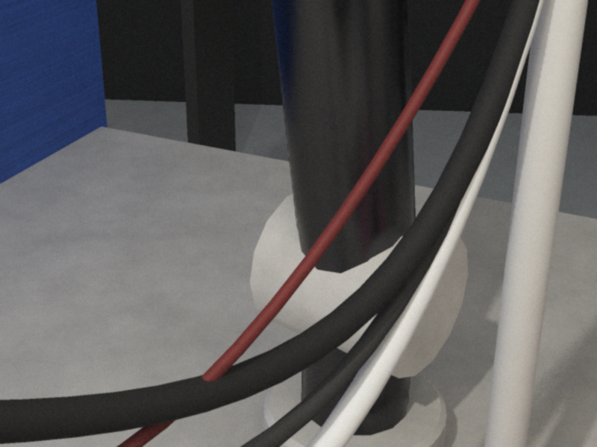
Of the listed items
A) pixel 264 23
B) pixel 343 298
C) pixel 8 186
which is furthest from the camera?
pixel 264 23

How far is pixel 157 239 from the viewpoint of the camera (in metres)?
0.953

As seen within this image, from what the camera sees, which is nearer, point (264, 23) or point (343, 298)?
point (343, 298)

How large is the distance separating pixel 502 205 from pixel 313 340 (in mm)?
696

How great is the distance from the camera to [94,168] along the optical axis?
3.621ft

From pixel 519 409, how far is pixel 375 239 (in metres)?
0.129

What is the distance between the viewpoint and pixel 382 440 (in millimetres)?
632

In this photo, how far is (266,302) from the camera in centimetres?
62.1

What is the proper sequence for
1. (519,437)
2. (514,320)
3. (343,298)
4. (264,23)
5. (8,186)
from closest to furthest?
1. (514,320)
2. (519,437)
3. (343,298)
4. (8,186)
5. (264,23)

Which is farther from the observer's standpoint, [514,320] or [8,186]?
[8,186]

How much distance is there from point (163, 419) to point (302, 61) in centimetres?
24.8

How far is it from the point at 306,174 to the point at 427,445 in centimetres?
20.4

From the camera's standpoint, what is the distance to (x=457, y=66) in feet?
11.308

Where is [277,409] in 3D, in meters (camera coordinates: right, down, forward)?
(-0.014, 0.125, 0.661)

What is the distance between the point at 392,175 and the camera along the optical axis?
549 mm

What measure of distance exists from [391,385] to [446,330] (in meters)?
0.050

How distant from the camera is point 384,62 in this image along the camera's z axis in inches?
20.05

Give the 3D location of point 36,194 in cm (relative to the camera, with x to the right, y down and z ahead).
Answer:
(-27.7, -3.0, 104.2)

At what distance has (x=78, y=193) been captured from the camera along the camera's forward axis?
1045 millimetres

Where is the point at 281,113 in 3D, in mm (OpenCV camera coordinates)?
(-60, -390, 3490)

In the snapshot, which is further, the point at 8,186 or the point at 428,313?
the point at 8,186

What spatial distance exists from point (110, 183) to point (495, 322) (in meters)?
0.461

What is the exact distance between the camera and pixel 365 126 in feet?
1.721
